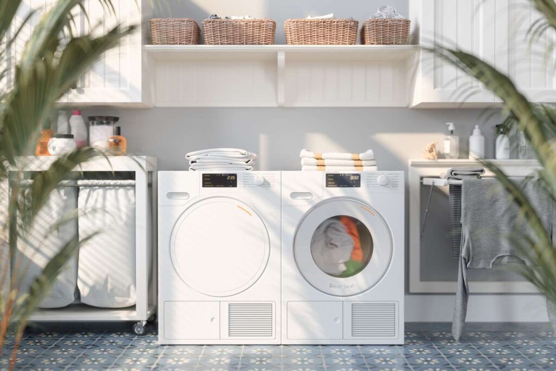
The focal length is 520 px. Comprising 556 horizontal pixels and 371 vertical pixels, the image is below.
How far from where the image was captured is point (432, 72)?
269 centimetres

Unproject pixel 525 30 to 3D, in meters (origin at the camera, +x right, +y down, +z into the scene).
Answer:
(1.22, -0.77, 2.59)

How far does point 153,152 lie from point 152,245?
1.76 ft

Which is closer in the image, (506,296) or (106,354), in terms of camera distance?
(106,354)

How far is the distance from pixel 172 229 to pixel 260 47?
103 centimetres

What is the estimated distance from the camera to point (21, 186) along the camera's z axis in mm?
1468

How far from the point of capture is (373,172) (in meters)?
2.50

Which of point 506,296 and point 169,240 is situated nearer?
point 169,240

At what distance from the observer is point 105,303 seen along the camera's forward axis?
8.71 feet

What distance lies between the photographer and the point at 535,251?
4.05ft

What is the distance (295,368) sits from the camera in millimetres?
2223

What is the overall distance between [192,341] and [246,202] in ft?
2.38

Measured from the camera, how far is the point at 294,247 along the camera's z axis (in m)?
2.51

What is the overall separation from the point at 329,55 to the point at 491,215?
1.17 m

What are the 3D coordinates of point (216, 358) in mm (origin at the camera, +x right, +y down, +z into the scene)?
(-278, 779, 2357)

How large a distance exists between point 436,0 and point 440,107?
56 cm

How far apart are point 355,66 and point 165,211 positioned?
1.34 metres

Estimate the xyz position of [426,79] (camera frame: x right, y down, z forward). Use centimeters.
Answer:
(76, -54, 268)

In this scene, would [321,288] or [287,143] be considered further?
[287,143]

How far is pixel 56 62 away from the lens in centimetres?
130

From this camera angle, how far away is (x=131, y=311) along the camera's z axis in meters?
2.67
